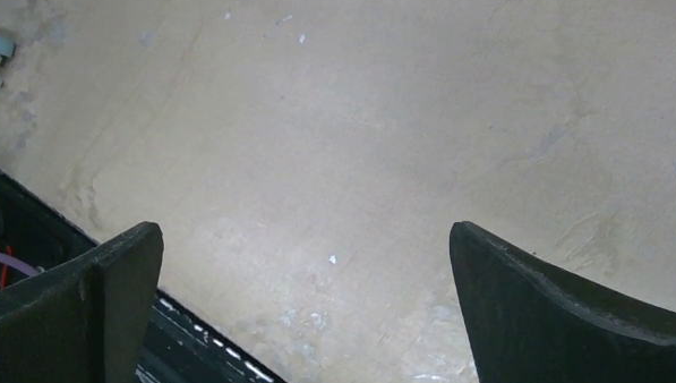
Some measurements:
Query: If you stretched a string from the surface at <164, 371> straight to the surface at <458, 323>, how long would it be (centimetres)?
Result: around 23.5 cm
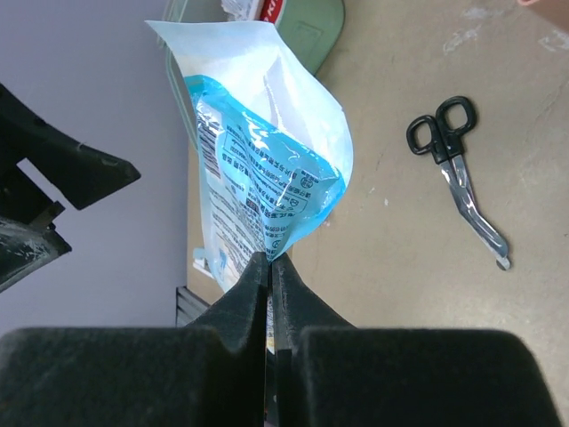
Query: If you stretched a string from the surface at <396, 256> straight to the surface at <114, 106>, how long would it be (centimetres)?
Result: around 57.5 cm
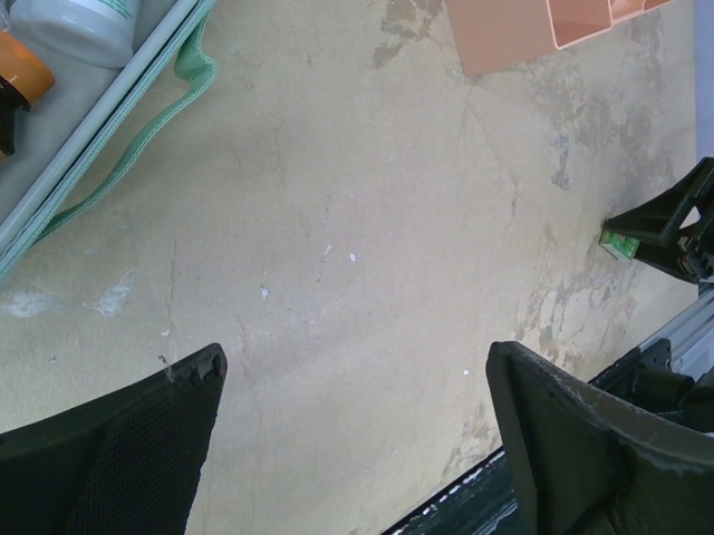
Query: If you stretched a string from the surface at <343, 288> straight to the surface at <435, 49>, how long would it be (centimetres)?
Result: around 20.6 cm
